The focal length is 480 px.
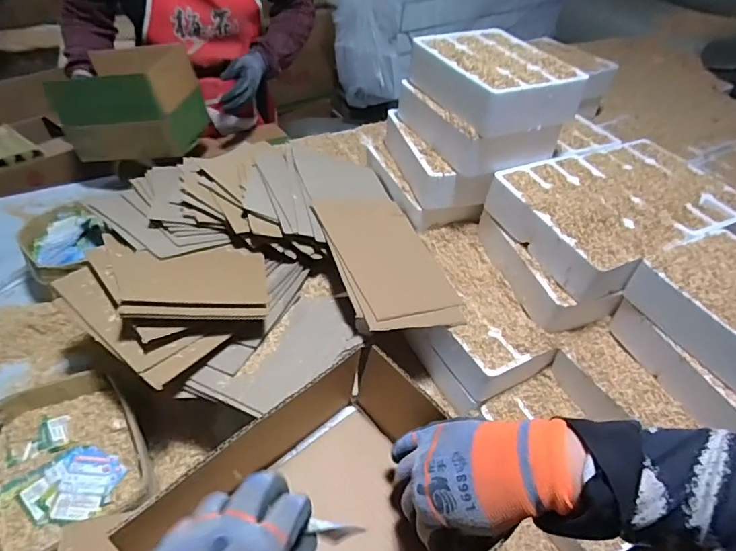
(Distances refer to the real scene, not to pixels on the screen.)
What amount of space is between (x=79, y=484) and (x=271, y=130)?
1001 mm

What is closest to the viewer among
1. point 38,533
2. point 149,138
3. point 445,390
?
point 38,533

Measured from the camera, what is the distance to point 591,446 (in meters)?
0.331

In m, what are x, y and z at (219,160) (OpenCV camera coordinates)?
(-0.252, -0.196, 0.824)

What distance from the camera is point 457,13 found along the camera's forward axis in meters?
1.976

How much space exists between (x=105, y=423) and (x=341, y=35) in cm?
191.8

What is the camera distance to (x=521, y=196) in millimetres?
734

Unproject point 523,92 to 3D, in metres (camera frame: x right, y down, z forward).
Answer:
(0.217, -0.256, 0.677)

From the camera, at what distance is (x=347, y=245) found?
815mm

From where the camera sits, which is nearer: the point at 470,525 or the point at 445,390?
the point at 470,525

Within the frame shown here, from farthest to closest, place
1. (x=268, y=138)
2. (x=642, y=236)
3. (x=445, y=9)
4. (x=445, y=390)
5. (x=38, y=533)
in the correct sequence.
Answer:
(x=445, y=9), (x=268, y=138), (x=445, y=390), (x=642, y=236), (x=38, y=533)

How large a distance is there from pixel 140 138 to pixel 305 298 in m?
0.578

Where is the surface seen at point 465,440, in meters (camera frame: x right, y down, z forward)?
(0.075, 0.128, 0.375)

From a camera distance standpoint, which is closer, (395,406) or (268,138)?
(395,406)

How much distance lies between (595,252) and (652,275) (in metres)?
0.078

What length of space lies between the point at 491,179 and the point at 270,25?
0.832 metres

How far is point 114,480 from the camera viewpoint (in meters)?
0.630

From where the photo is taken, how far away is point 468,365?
2.348 ft

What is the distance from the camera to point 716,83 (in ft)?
4.904

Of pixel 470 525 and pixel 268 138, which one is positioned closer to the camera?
pixel 470 525

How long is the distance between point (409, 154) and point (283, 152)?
8.92 inches

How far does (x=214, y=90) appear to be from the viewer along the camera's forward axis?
3.882 ft

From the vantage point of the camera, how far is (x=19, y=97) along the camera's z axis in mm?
1608
